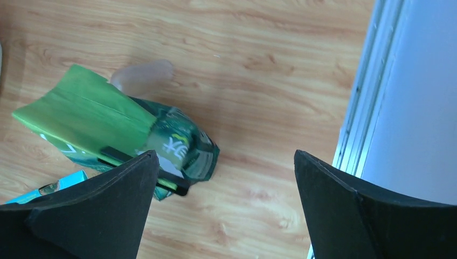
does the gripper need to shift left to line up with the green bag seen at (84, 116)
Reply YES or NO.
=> YES.
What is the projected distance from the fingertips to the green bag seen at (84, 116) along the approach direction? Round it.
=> Around 0.09 metres.
